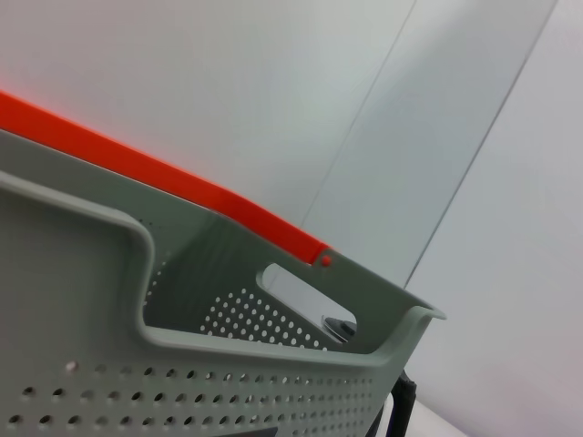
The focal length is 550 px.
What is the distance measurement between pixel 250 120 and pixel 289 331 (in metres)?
0.21

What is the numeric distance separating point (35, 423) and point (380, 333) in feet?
0.93

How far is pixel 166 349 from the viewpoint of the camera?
0.642 feet

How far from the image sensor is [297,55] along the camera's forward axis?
542 millimetres

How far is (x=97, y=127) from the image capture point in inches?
16.93

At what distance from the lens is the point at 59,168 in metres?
0.41

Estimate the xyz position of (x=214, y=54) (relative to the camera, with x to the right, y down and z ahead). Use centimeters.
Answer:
(-6.0, -14.3, 47.5)

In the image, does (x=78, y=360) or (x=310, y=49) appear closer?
(x=78, y=360)

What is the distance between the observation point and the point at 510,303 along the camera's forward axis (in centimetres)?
86.9

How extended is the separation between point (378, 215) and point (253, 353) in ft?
1.90

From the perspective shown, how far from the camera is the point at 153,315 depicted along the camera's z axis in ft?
1.67

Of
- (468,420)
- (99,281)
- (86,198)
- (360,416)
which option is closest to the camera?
(99,281)

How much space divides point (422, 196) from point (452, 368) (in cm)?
28.8

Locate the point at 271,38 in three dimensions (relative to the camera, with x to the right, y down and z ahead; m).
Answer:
(-0.013, -0.168, 0.511)

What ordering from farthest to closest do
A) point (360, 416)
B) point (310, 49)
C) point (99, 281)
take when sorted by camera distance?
1. point (310, 49)
2. point (360, 416)
3. point (99, 281)

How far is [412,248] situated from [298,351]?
2.243 feet

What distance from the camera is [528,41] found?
2.903ft

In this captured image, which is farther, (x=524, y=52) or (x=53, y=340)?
(x=524, y=52)

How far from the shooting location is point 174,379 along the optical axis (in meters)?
0.21

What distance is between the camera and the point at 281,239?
0.49m

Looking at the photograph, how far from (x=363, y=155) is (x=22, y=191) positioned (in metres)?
0.58

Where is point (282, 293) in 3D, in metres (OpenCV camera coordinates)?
(-0.003, 0.091, 0.702)

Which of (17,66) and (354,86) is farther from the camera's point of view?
(354,86)
